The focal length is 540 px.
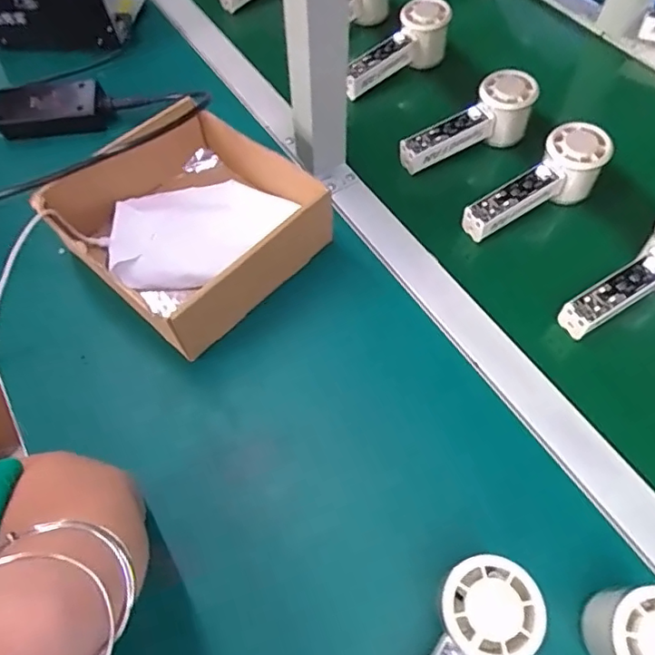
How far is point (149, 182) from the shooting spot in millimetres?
549

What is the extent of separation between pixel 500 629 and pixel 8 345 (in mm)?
530

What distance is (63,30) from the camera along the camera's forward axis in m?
0.66

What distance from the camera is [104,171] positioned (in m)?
0.48

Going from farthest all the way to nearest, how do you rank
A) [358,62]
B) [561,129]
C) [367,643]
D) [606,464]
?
[358,62]
[561,129]
[606,464]
[367,643]

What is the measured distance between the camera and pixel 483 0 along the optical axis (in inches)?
39.33

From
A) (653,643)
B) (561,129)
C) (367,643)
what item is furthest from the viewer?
(561,129)

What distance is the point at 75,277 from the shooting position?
0.53 metres

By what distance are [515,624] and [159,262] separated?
0.39 m

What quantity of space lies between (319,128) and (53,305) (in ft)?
1.05

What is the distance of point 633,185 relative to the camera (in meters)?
0.55

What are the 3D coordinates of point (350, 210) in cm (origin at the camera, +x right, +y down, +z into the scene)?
(2.4, -12.4, 57.3)

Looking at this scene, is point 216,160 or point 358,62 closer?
point 216,160

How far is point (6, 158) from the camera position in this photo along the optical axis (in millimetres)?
631

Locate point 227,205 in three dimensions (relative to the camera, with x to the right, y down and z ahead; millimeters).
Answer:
(-101, -123, 544)

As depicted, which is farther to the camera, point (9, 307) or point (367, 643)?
point (9, 307)

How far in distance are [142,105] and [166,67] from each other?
102 mm

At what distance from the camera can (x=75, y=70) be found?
663 millimetres

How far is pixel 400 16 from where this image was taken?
0.63 metres

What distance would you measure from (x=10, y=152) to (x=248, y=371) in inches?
16.53

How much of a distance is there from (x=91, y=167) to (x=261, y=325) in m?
0.20

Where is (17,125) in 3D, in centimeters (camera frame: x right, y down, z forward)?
(-34.2, -22.3, 59.1)

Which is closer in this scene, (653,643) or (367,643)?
(653,643)
